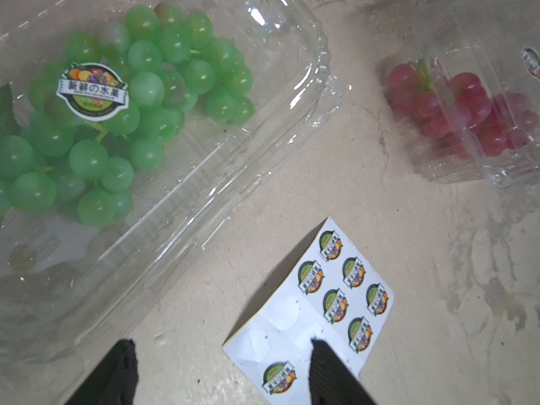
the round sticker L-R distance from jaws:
left 2 in
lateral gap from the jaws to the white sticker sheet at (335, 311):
right 3 in
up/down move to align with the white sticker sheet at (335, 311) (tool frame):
down 3 in
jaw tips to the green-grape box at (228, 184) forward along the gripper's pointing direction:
5 in
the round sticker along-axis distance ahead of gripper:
2 in
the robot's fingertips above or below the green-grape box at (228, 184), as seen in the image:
below
